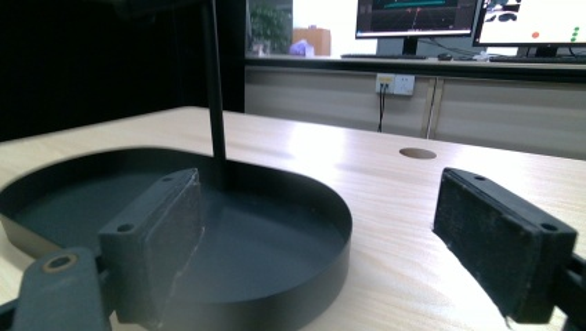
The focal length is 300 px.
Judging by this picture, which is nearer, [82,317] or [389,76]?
[82,317]

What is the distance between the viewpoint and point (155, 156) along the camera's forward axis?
33.6 cm

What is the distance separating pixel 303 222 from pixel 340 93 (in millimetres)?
1388

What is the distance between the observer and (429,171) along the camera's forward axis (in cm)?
36.0

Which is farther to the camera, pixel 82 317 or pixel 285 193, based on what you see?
pixel 285 193

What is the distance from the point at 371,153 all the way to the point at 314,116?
127.5 centimetres

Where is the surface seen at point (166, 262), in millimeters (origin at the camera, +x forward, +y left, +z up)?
(80, 34, -26)

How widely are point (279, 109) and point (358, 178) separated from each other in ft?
4.879

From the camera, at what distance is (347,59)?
136.2 centimetres

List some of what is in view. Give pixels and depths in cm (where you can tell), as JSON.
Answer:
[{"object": "wall socket", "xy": [398, 84], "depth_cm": 136.8}, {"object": "tray", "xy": [304, 275]}]

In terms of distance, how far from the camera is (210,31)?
0.819ft

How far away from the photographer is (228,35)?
154.4 centimetres

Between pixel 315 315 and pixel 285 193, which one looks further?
pixel 285 193

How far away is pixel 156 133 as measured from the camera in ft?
1.764

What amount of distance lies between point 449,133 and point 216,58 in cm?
132.5

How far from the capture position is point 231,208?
265 mm

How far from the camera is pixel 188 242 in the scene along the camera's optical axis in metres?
0.096

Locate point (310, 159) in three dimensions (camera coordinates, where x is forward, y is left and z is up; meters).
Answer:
(0.401, -0.024, 0.008)
